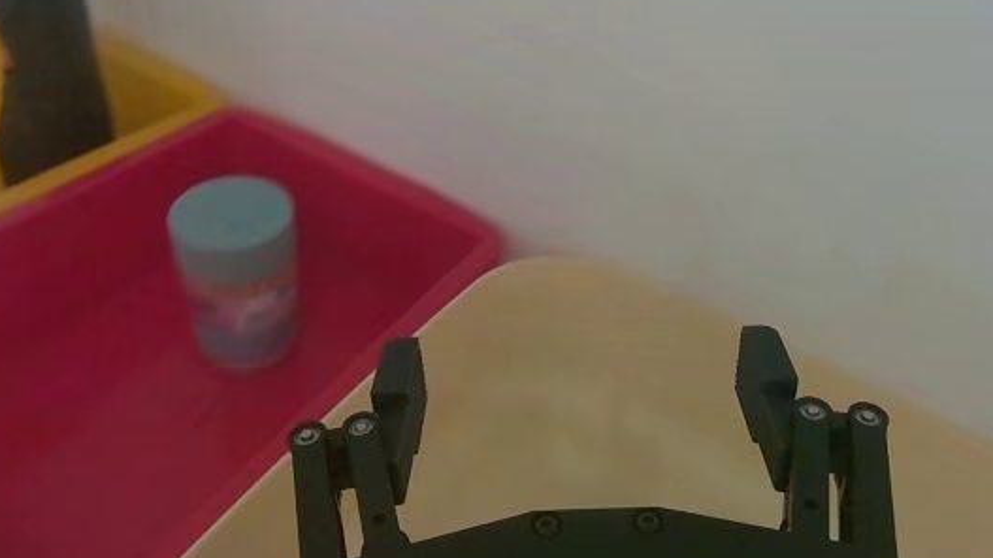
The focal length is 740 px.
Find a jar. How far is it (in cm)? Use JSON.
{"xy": [234, 270], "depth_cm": 29.9}
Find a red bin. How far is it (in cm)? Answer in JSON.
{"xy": [59, 445], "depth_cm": 29.9}
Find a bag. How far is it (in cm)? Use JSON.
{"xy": [31, 29], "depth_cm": 34.3}
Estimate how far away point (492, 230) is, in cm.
34.8
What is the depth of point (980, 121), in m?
0.238
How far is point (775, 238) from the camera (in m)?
0.296
